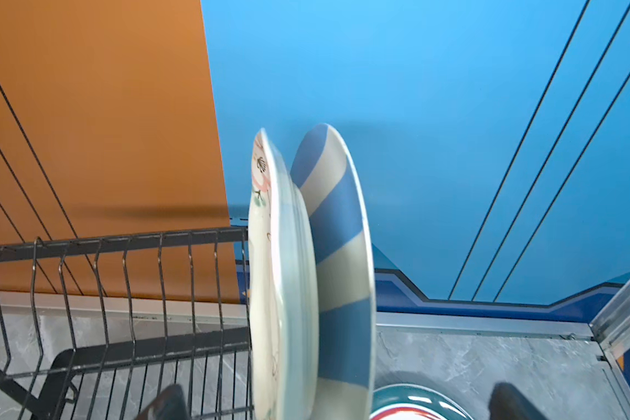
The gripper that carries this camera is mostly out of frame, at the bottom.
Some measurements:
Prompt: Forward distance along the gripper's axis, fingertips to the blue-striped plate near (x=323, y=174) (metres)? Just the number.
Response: 0.133

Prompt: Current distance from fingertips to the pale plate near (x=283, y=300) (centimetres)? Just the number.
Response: 5.5

